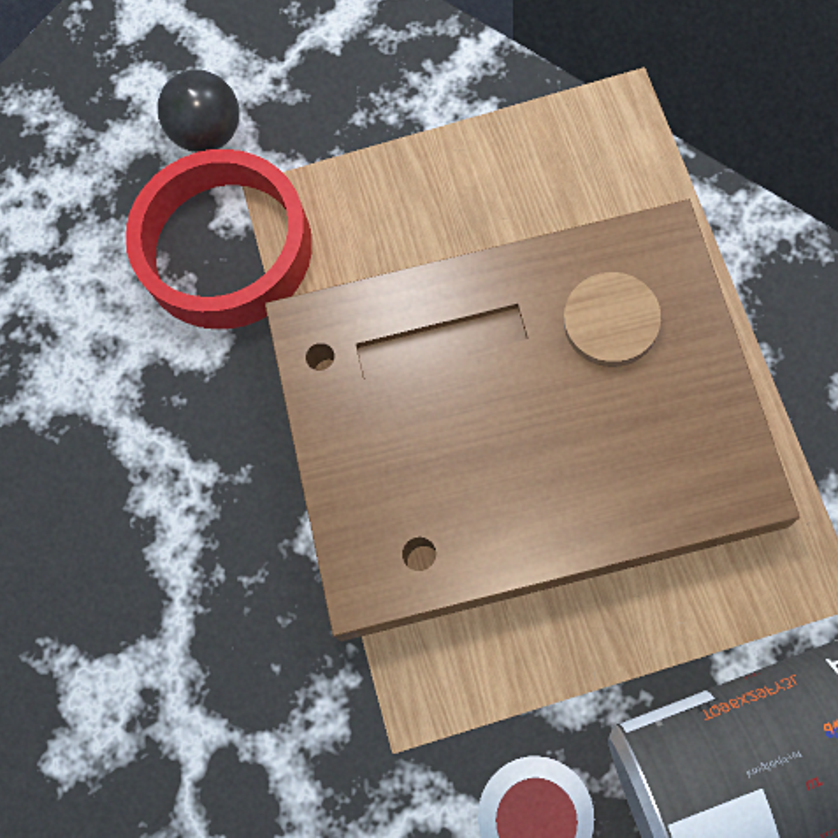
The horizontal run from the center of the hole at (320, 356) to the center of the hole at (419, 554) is 0.11 metres.
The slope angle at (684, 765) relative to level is 22°.
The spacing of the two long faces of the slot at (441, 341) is 0.02 metres.
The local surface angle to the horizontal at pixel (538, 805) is 0°.
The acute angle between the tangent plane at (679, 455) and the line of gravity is 90°.
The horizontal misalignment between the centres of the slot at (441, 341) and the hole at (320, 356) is 0.06 metres.
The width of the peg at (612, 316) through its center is 0.05 metres.
